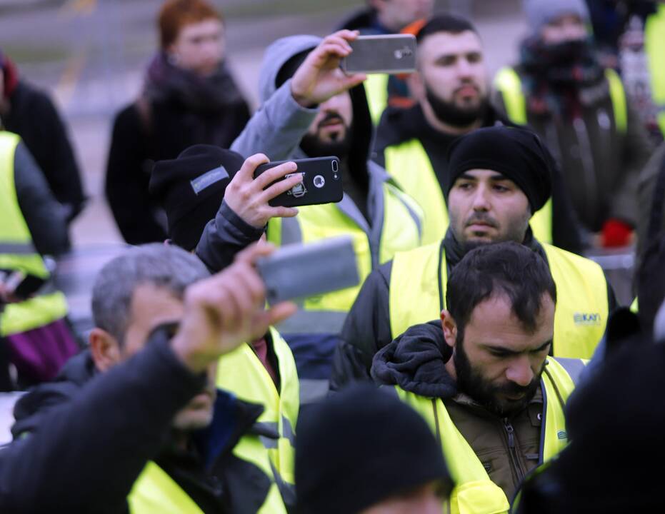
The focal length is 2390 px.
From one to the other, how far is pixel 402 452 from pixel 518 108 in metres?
9.12

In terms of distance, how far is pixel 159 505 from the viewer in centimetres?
464

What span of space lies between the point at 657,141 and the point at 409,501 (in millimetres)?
10459

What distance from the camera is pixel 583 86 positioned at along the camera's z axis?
12.9 m

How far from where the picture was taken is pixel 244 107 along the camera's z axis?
42.9 feet

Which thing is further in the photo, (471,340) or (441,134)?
(441,134)

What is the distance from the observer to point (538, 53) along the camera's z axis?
1313 centimetres

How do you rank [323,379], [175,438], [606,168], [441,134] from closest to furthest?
[175,438]
[323,379]
[441,134]
[606,168]

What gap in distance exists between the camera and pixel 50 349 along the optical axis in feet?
33.9

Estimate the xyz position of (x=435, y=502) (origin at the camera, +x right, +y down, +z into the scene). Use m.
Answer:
(0.17, 0.41, 4.02)

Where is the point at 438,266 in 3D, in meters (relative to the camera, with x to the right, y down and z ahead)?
(0.34, 0.03, 7.79)

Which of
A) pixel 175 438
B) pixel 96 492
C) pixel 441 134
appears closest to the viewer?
pixel 96 492

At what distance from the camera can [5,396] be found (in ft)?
25.1

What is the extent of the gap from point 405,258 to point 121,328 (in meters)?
3.23

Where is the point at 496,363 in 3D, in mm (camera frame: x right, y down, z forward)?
(418, 272, 6098)

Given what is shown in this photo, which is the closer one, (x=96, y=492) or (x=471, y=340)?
(x=96, y=492)

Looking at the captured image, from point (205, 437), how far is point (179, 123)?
8084mm

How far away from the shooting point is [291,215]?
623 cm

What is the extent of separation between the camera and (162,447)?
4.54 metres

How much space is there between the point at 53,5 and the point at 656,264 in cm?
4117

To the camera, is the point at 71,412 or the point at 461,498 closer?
the point at 71,412

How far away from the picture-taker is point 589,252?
469 inches

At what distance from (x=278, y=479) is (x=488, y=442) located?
55 cm
